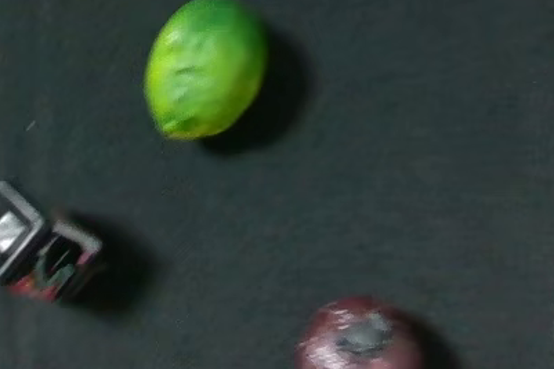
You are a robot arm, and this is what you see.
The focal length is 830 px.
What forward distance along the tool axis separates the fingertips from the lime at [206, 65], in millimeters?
319 mm
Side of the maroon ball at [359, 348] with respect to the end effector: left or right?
right
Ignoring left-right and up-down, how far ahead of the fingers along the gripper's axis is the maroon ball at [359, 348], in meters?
0.208 m
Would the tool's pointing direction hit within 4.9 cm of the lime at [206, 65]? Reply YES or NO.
NO
